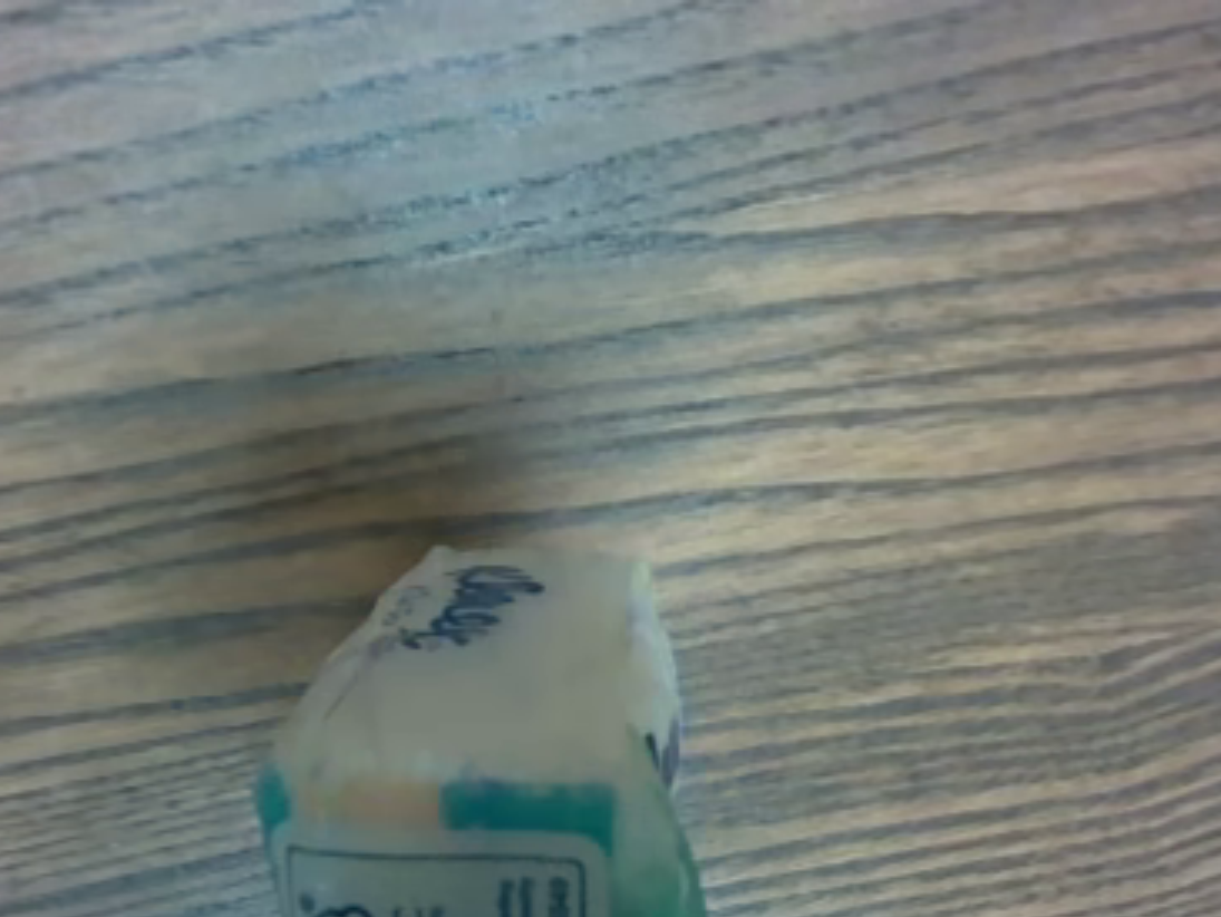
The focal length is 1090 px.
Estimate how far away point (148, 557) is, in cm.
14.3
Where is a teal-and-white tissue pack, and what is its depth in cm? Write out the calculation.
Location: (483, 865)
Edge pixels: (281, 906), (689, 857)
Span in the image = √((689 − 281)² + (906 − 857)²) = 411 px
Physical span ≈ 2.4 cm
Distance = focal length × physical span / span in the image = 1090 × 2.4 / 411 = 6.4 cm
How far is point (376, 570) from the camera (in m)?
0.147
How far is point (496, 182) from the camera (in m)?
0.141
